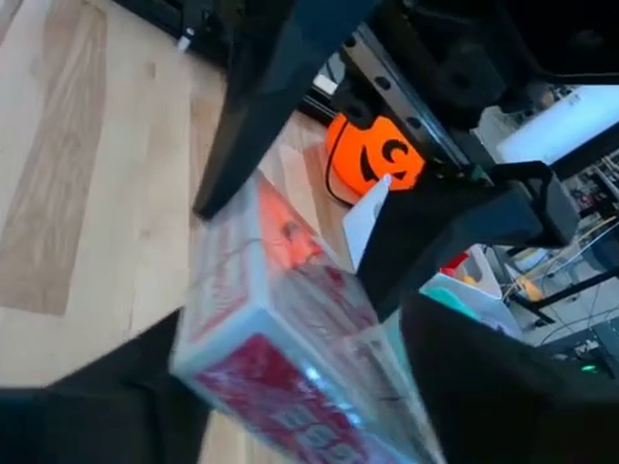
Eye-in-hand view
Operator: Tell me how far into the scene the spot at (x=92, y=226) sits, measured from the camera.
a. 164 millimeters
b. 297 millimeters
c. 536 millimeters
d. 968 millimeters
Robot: b.
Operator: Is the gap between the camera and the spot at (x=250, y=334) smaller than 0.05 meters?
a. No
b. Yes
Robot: a.
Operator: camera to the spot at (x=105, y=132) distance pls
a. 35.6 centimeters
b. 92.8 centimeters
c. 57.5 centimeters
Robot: a.
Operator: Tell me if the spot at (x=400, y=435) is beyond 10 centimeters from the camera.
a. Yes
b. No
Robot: b.
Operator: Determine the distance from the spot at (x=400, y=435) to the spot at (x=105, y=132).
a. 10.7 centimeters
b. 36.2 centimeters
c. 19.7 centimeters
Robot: b.
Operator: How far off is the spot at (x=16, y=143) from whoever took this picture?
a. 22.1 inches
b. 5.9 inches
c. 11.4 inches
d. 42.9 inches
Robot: c.
